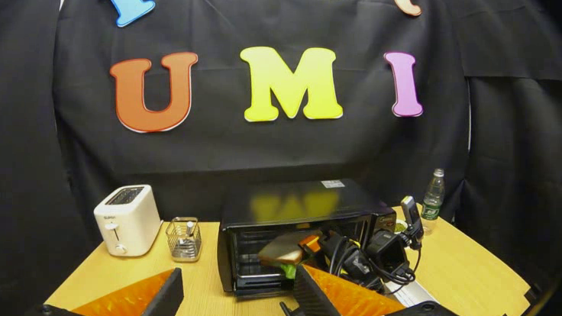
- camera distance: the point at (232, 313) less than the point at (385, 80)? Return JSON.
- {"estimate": true}
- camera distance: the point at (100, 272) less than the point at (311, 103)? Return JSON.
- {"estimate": true}
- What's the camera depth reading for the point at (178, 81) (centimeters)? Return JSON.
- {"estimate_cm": 71}
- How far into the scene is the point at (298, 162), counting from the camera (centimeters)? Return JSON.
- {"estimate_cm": 83}
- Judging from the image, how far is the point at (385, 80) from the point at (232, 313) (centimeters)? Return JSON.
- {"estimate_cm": 94}
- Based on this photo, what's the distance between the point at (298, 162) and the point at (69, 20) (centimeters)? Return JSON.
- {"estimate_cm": 111}
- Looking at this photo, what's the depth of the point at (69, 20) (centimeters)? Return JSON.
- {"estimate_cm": 51}
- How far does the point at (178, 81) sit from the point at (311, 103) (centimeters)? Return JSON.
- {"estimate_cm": 45}
